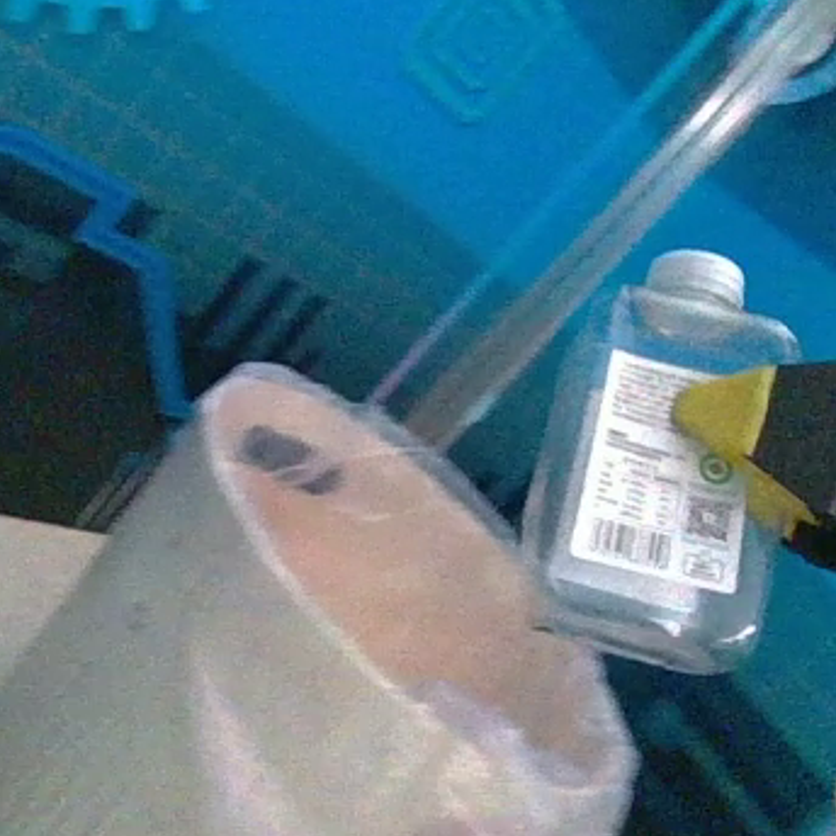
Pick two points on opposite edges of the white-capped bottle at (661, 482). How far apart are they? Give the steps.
Physical span ~ 16.6 cm
Edges: (625, 654), (710, 254)
Span in pixels = sqrt((710 - 625)**2 + (654 - 254)**2) = 409 px
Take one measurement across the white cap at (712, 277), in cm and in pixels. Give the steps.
Physical span ~ 3.8 cm
Edges: (653, 263), (745, 286)
Span in pixels = sqrt((745 - 653)**2 + (286 - 263)**2) = 95 px
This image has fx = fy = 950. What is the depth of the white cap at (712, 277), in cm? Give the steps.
Distance from the camera = focal length * physical span / span in pixels = 950 * 3.8 / 95 = 38.0 cm
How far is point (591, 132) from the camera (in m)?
0.843
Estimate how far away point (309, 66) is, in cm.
65.2
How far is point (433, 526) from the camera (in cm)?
58.4
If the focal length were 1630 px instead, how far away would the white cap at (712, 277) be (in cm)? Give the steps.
Distance from the camera = focal length * physical span / span in pixels = 1630 * 3.8 / 95 = 65.2 cm
